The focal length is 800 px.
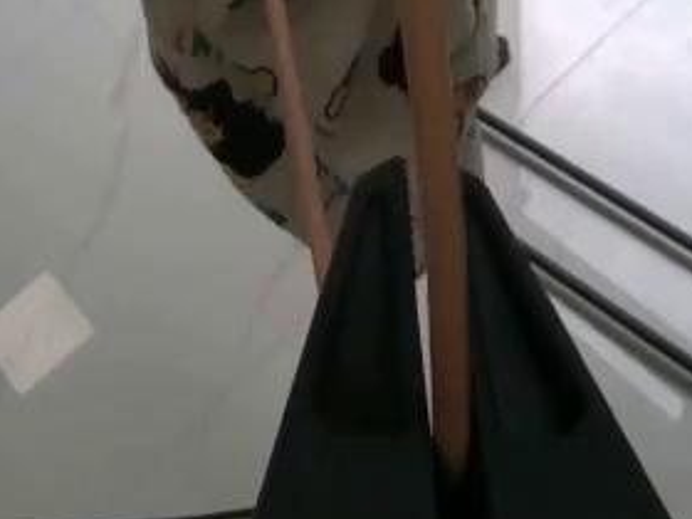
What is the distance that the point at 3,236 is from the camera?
122.7 centimetres

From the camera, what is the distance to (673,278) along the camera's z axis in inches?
44.42

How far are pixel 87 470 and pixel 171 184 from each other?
1.436 feet

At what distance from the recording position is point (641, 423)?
103.8cm

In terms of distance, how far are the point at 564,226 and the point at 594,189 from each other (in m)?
0.08

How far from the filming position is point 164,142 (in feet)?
4.20

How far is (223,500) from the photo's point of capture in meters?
1.03

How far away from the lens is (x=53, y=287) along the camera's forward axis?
1.18m

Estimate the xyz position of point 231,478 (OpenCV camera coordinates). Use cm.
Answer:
(-14.6, 27.9, 104.0)

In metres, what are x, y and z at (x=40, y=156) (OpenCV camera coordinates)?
(-0.492, -0.166, 1.281)

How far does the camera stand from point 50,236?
4.000ft

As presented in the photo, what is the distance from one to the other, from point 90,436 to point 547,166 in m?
0.78

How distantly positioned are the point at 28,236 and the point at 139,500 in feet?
1.47

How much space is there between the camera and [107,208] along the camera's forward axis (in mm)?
1233

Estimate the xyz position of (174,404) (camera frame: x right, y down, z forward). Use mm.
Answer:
(-230, 193, 1088)

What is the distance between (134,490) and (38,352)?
0.827 ft

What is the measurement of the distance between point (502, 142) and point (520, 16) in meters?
0.27

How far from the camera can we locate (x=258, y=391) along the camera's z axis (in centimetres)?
108.0
